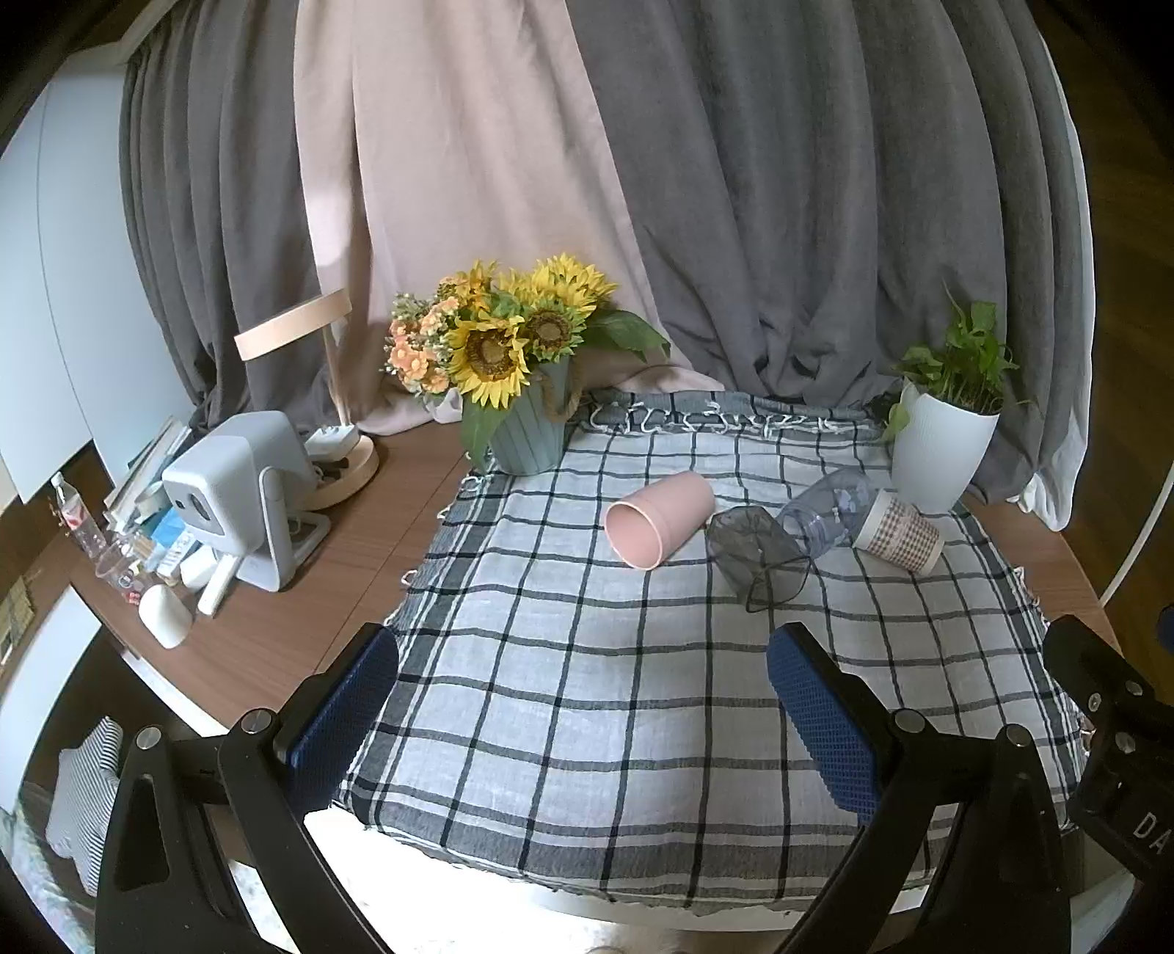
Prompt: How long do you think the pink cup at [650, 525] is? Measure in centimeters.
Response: 12.0 cm

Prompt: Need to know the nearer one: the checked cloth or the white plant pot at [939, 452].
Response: the checked cloth

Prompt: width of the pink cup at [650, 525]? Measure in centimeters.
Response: 6.7 cm

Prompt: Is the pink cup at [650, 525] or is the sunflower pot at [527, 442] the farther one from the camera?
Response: the sunflower pot

